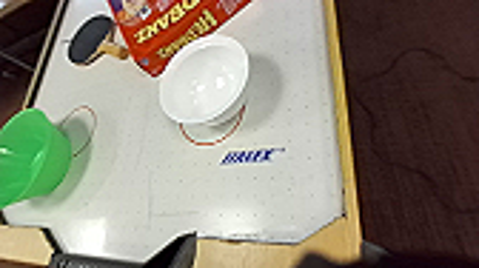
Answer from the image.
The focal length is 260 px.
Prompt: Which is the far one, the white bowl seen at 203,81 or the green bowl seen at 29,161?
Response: The green bowl

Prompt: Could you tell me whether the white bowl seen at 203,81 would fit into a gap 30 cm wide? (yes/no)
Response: Yes

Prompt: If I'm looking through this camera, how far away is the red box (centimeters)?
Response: 46.5 cm

